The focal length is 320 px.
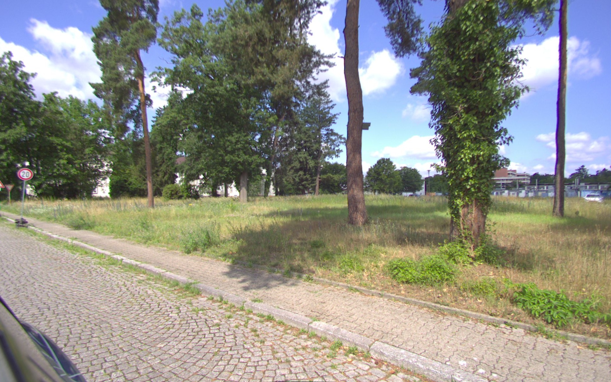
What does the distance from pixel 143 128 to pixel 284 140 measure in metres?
25.5

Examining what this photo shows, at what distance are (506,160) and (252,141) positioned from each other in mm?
37470

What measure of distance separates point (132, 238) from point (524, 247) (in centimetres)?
1082

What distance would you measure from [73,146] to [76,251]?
4937 cm

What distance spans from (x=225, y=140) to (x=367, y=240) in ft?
118

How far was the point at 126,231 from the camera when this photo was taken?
11.2 m

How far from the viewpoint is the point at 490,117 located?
524cm

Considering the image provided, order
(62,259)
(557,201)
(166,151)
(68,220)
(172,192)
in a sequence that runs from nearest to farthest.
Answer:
(62,259)
(557,201)
(68,220)
(172,192)
(166,151)

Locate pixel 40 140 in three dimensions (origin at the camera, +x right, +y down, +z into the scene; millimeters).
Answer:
(-32492, -5965, 39610)

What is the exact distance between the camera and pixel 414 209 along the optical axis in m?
23.3

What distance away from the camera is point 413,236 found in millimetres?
8302

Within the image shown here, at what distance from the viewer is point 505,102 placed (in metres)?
4.99

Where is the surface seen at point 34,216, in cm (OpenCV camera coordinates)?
(-1842, 179, 2196)

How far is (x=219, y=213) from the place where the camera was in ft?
68.9

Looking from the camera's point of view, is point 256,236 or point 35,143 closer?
point 256,236

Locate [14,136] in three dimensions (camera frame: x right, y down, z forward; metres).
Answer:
(-30.39, -5.52, 33.67)

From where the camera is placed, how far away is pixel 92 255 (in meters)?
8.25

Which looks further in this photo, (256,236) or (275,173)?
(275,173)

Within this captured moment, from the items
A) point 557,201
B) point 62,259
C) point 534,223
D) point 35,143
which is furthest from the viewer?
point 35,143

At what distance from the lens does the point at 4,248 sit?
30.1ft

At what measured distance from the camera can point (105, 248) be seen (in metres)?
8.81

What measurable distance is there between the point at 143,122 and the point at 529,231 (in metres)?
29.7

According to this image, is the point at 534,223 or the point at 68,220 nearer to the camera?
the point at 534,223
